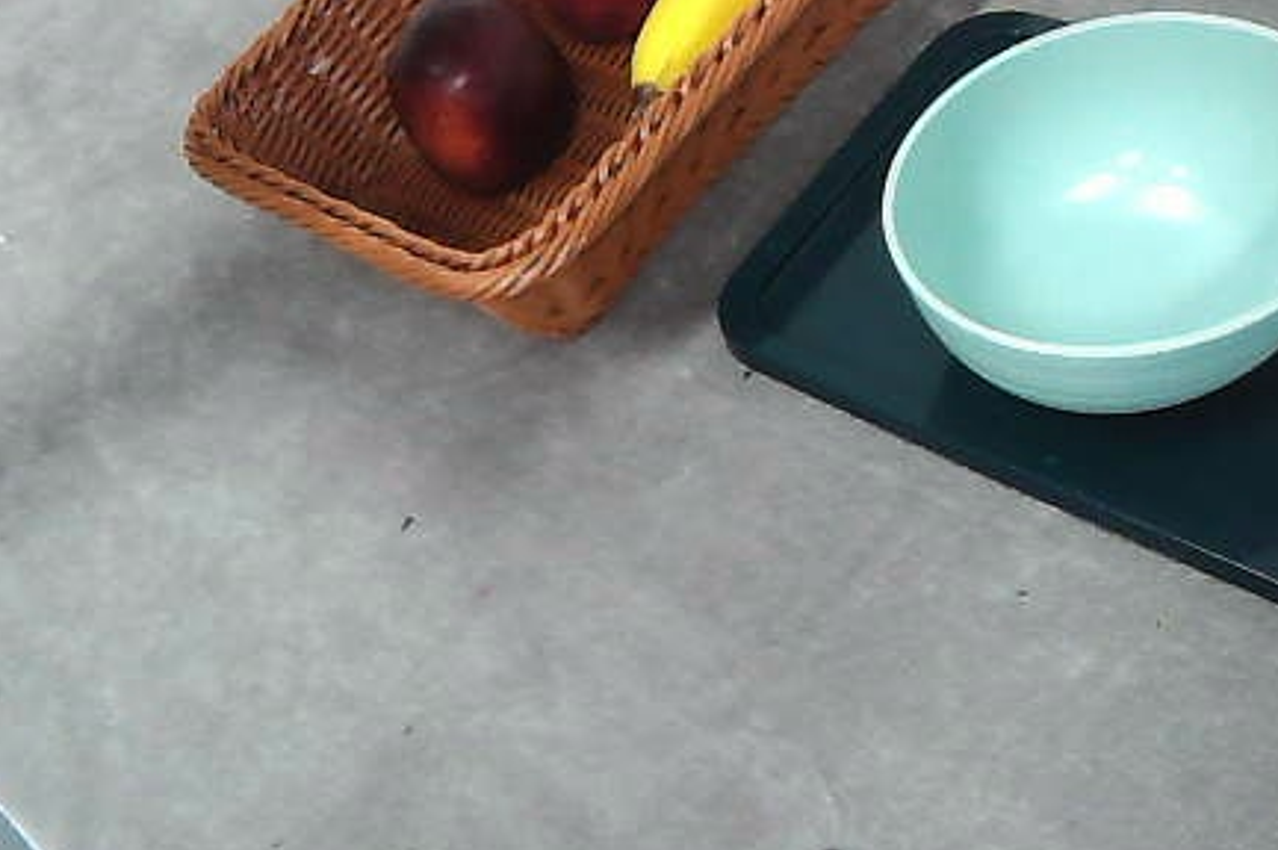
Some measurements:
Estimate the red fruit seen at (482, 90)'s real width, not how big it looks in the image. [cm]
Answer: 6.7
